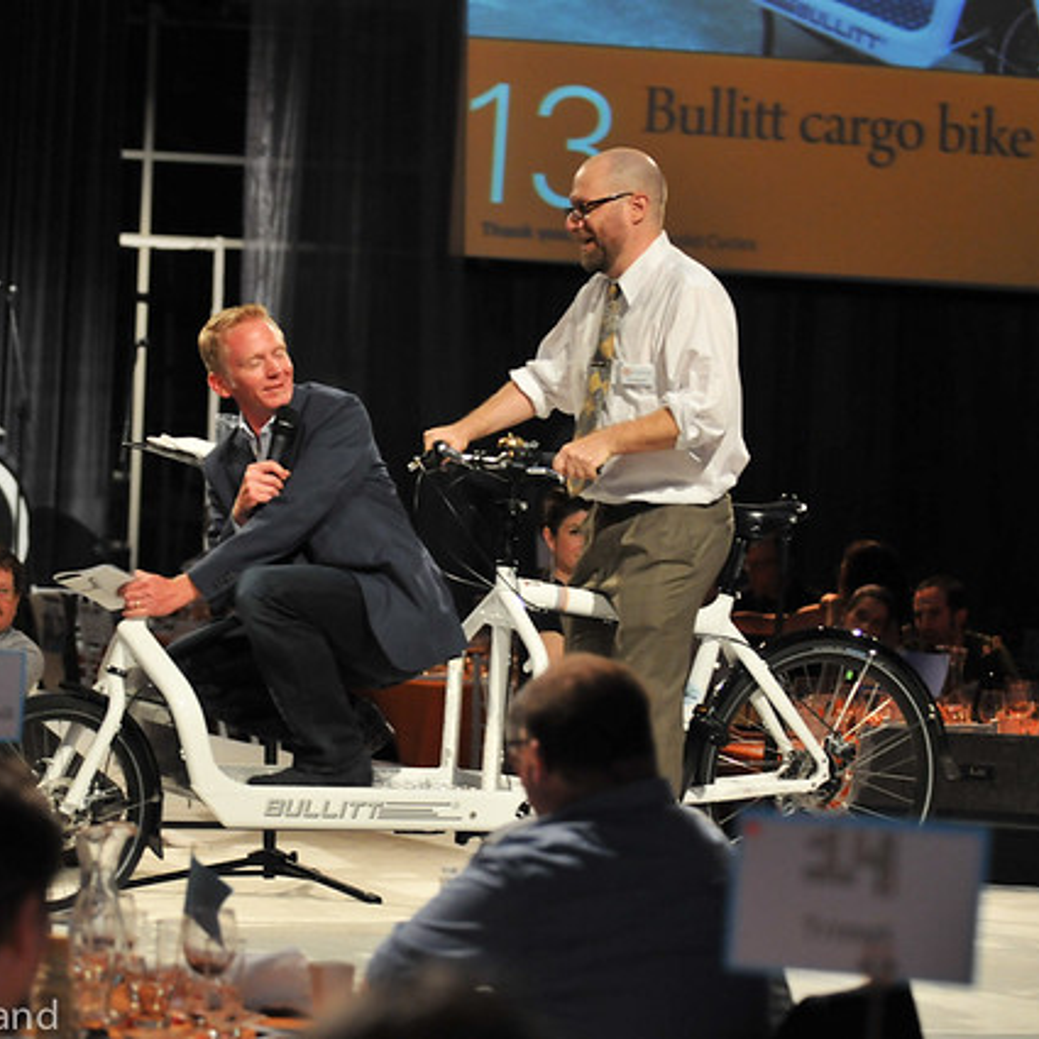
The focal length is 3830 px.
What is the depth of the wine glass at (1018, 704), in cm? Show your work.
Opposite edges: (1019, 679), (1019, 735)
Real size ≈ 16.5 cm
Size in the image = 735 − 679 = 56 px
Distance = focal length × real size ÷ size in the image = 3830 × 16.5 ÷ 56 = 1128.5 cm
